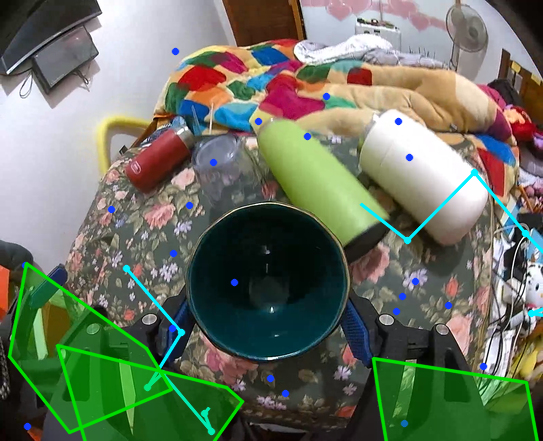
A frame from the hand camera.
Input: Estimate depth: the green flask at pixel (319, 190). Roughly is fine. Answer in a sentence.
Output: The photo places the green flask at pixel (319, 190) at a depth of 0.17 m.
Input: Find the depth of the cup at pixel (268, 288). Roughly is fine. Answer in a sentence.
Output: From the lens, the cup at pixel (268, 288) is about 0.15 m away.
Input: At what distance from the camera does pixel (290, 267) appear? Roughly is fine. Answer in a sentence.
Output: From the look of it, pixel (290, 267) is 0.14 m from the camera.
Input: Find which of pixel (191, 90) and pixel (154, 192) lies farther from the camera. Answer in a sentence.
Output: As for pixel (191, 90) and pixel (154, 192), the farther away is pixel (191, 90).
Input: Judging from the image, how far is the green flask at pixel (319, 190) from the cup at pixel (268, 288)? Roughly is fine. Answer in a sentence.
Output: The cup at pixel (268, 288) lies at a distance from the green flask at pixel (319, 190) of about 0.09 m.
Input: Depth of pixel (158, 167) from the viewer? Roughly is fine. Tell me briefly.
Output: Pixel (158, 167) appears at a camera distance of 0.29 m.
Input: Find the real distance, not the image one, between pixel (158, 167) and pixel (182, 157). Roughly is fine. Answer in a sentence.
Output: Measured point to point, pixel (158, 167) and pixel (182, 157) are 0.04 m apart.
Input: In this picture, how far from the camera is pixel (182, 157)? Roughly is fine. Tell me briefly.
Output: Pixel (182, 157) sits 0.31 m from the camera.
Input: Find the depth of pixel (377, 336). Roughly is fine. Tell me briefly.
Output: Looking through the camera, pixel (377, 336) is about 0.07 m away.
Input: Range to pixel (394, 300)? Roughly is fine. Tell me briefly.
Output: Measured from the camera, pixel (394, 300) is 0.16 m away.
